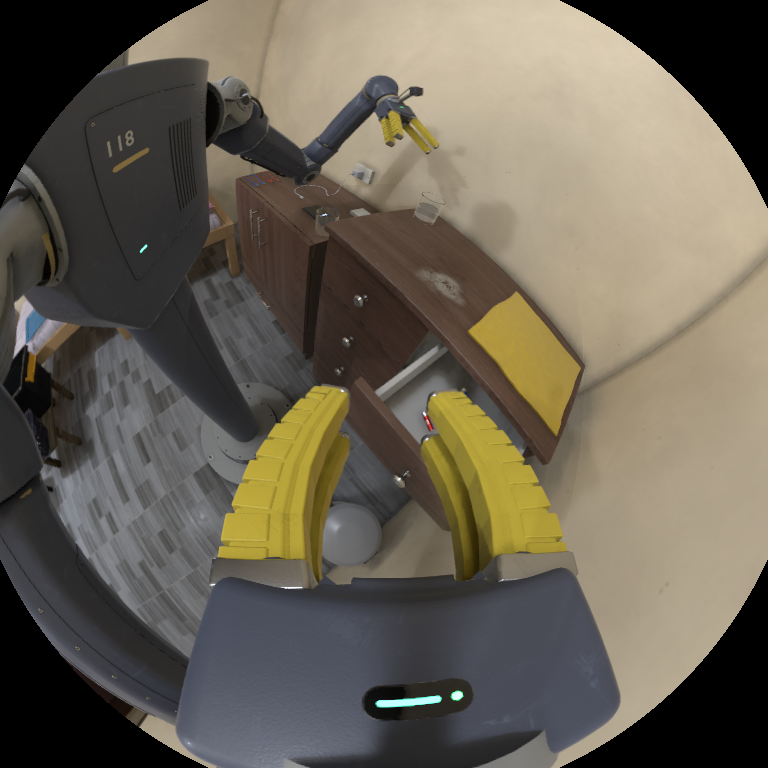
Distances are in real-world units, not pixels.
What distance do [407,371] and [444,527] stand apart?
1.232 feet

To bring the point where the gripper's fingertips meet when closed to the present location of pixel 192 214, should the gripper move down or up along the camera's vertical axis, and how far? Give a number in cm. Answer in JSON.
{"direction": "up", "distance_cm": 25.9}

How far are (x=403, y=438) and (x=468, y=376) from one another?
0.387 meters

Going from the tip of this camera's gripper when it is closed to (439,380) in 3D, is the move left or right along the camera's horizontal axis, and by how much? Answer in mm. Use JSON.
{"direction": "right", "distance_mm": 149}

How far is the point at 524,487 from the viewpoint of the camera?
0.236 ft

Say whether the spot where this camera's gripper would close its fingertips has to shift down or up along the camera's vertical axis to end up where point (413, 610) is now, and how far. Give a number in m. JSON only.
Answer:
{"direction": "down", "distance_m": 0.021}

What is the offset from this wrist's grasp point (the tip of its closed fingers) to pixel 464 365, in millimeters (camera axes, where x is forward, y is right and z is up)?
(364, 165, 62)

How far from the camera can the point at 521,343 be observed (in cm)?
57.6

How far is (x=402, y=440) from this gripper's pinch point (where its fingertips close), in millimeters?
286

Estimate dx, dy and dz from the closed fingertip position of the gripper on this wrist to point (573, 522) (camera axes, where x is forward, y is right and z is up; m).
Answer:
(0.191, 0.356, -0.238)

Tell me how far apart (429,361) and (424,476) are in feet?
0.926

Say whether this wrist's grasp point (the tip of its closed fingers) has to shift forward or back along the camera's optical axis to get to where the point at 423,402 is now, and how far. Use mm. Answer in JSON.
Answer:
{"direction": "forward", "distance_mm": 493}

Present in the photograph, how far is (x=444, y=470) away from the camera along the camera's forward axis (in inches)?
4.89

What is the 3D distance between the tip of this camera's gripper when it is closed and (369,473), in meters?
1.211

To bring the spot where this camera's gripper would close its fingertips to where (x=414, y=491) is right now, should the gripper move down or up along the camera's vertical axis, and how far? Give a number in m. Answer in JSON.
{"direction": "down", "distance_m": 0.212}

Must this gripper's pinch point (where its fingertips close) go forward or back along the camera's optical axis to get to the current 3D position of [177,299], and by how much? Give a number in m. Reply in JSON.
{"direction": "forward", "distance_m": 0.153}

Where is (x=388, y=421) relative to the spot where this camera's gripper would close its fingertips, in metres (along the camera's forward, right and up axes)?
(0.277, 0.006, -0.039)

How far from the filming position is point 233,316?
140.2 cm

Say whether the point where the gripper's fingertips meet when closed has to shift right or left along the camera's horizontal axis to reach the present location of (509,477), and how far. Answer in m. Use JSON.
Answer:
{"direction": "right", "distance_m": 0.042}

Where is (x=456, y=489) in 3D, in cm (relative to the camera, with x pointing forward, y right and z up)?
(11.2, 3.5, -5.1)
